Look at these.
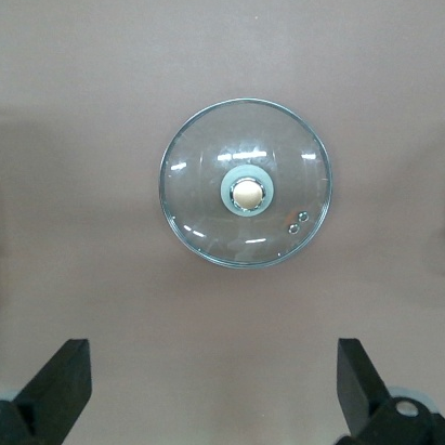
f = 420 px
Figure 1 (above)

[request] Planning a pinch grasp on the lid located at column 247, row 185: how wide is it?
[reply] 23.8 centimetres.
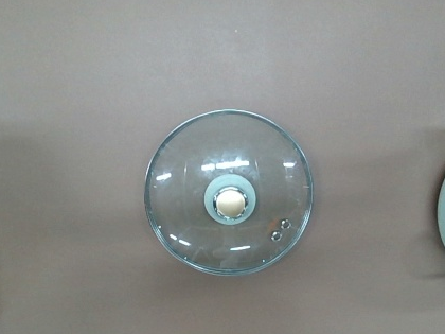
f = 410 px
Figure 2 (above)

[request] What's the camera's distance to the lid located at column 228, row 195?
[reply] 53.1 centimetres.
